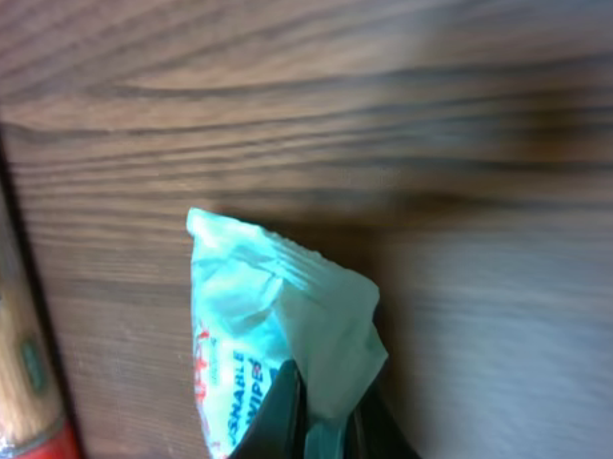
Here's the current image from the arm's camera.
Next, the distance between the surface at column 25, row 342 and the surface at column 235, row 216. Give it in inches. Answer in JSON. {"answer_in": 4.8}
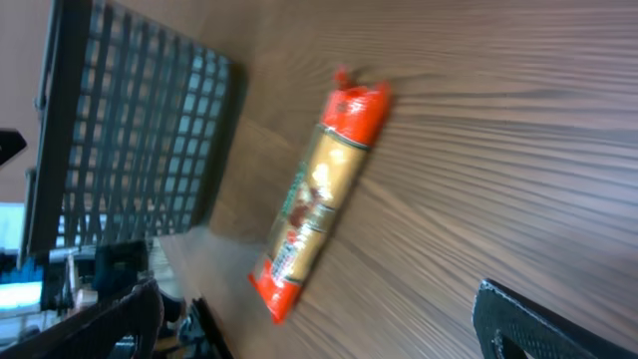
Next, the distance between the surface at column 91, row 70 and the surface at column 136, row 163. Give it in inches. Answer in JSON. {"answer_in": 5.6}
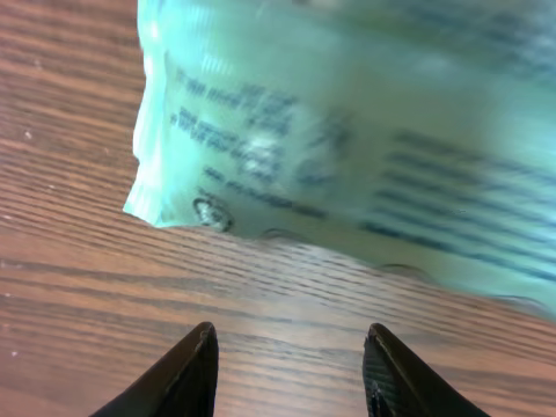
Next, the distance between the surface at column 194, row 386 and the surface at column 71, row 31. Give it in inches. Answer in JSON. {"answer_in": 3.3}
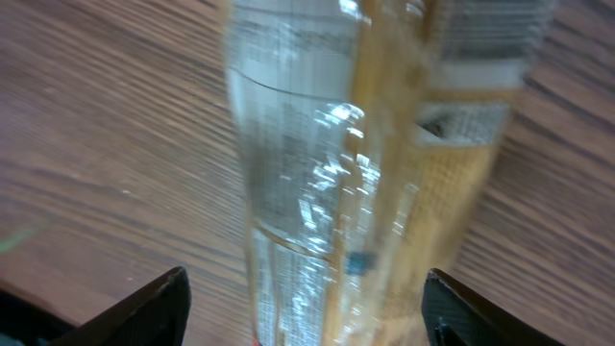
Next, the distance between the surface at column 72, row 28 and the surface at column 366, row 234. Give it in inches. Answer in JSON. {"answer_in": 5.7}
